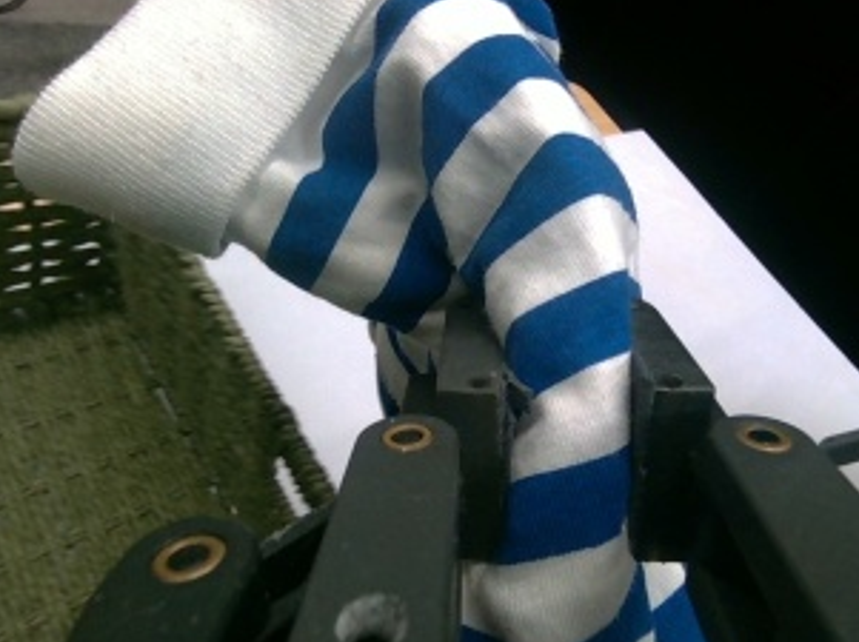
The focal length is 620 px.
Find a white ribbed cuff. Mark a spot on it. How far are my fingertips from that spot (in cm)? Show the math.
Where the fingertips would meet: at (538, 369), depth ≈ 11.2 cm
White ribbed cuff: at (152, 126), depth ≈ 9.4 cm
Forward = object depth - fingertip depth = 9.4 - 11.2 = -1.8 cm
Right of the fingertips ≈ -6.1 cm
Down from the fingertips ≈ -3.8 cm
Straight-line distance = √(forward² + right² + down²) = √((-1.8)² + (-6.1)² + (-3.8)²) = 7.4 cm
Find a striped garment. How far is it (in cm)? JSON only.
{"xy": [349, 129], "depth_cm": 9.9}
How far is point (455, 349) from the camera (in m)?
0.089
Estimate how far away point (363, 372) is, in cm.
35.9
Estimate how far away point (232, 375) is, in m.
0.214
